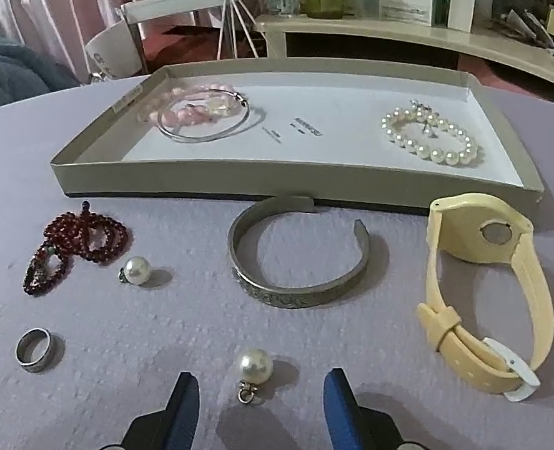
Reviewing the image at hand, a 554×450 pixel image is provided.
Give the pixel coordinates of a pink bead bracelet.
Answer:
(178, 106)

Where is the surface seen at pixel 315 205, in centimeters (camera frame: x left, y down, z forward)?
(-2.0, -1.1, 20.8)

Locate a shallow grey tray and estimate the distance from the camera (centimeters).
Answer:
[281,185], 20.2 centimeters

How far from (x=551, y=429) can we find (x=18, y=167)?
419 mm

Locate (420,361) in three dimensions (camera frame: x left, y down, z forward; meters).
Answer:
(-0.056, 0.050, 0.133)

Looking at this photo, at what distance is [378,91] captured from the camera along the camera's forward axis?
1.073 ft

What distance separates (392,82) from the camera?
327 millimetres

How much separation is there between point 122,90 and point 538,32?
841 mm

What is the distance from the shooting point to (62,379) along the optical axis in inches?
5.36

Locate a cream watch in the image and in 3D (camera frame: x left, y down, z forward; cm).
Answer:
(491, 297), at (-9.7, 2.9, 15.3)

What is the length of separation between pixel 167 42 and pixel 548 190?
782 mm

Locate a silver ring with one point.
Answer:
(37, 349)

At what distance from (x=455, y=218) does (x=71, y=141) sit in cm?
24.6

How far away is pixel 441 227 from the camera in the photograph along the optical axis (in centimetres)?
15.9

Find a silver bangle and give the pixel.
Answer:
(210, 131)

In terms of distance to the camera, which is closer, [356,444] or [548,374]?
[356,444]

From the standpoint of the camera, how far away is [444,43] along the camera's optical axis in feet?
1.930

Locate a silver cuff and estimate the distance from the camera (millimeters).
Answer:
(300,266), 175 millimeters

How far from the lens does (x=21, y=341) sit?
0.148 metres

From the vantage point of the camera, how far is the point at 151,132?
0.299 metres

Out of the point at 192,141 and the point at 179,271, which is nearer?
the point at 179,271

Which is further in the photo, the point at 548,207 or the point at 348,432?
the point at 548,207

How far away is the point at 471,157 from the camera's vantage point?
232 millimetres
